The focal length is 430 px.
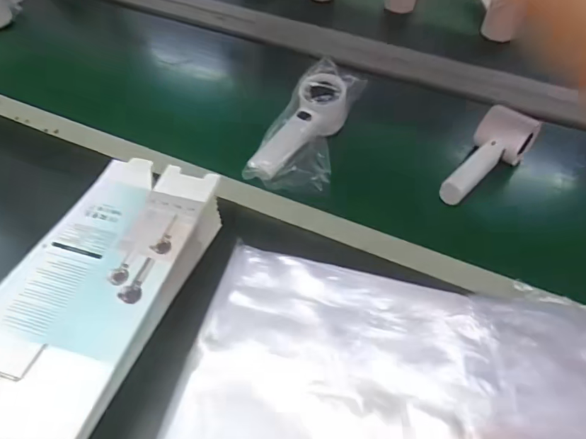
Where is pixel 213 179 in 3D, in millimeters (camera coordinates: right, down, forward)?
(-76, -38, 416)

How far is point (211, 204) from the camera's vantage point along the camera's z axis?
42.3cm

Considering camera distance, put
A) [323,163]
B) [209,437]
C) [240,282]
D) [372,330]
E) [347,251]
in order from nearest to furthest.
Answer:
[209,437] → [372,330] → [240,282] → [347,251] → [323,163]

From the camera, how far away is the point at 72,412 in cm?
29.0

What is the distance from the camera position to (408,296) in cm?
38.5

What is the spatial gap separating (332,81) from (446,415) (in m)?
0.370

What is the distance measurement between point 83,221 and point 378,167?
1.096 ft

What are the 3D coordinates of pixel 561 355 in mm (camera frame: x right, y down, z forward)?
(210, 106, 340)

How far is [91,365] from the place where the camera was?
1.015ft

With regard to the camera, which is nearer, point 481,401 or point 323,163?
point 481,401

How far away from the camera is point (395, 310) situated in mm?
375

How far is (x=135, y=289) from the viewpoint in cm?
34.9

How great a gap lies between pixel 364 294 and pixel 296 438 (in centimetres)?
13.8

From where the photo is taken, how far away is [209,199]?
1.342ft

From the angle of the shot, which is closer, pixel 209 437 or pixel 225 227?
pixel 209 437

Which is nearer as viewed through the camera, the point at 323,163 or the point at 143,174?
the point at 143,174

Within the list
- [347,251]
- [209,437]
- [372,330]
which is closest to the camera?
[209,437]

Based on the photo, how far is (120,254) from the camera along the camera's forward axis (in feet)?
1.219

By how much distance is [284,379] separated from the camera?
32.0cm

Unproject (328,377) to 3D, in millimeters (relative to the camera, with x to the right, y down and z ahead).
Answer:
(27, 117, 323)

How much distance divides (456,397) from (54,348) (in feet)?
0.975

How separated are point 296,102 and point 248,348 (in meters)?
0.301

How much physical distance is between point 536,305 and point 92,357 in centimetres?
37.3
